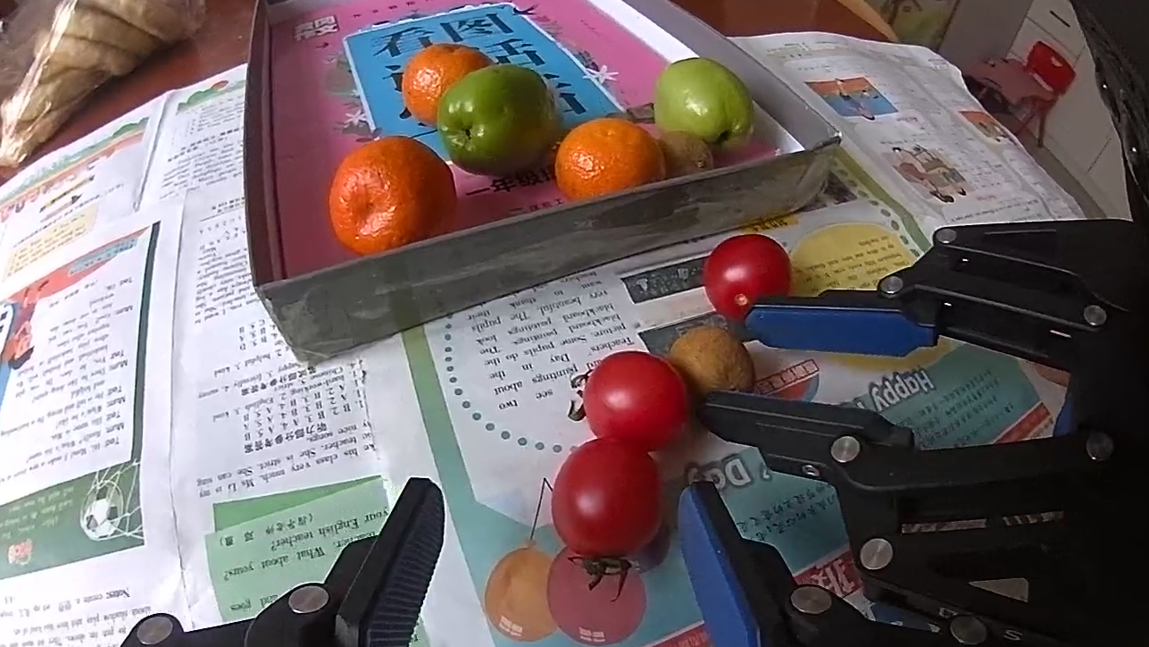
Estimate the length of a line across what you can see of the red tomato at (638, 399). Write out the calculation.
Physical span ≈ 2.9 cm
Edge pixels: (585, 383), (687, 414)
Span in pixels = sqrt((687 - 585)^2 + (414 - 383)^2) = 107 px
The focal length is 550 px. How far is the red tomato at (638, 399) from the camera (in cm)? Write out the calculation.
Depth = focal length * physical span / span in pixels = 550 * 2.9 / 107 = 14.9 cm
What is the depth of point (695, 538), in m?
0.099
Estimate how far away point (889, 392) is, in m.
0.177
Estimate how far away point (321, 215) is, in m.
0.195
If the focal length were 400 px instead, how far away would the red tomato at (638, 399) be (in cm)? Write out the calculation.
Depth = focal length * physical span / span in pixels = 400 * 2.9 / 107 = 10.8 cm
